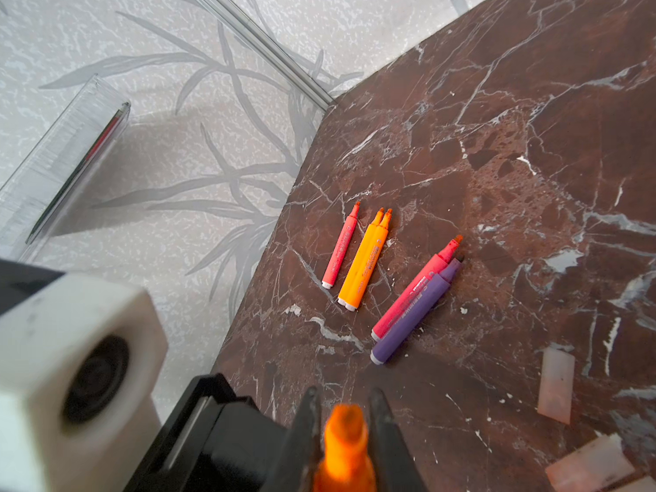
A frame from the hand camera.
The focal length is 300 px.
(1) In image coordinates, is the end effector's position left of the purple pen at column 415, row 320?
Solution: Yes.
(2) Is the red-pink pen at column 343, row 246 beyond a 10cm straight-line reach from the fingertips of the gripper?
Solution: Yes.
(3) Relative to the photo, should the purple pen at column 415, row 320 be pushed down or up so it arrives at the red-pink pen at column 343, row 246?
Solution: Up.
